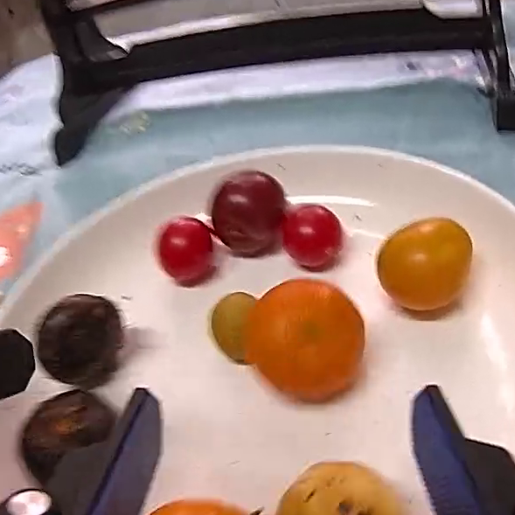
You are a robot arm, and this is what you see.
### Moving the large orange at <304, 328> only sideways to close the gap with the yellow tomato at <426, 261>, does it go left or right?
right

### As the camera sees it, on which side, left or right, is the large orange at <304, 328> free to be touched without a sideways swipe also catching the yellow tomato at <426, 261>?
left

